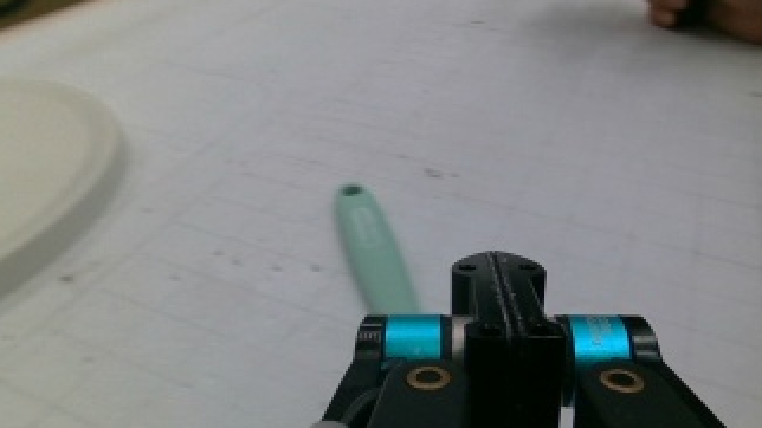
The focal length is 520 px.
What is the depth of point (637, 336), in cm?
8.1
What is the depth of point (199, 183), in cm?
22.7
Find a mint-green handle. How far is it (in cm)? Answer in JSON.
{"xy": [377, 266], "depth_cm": 18.3}
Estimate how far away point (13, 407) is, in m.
0.146
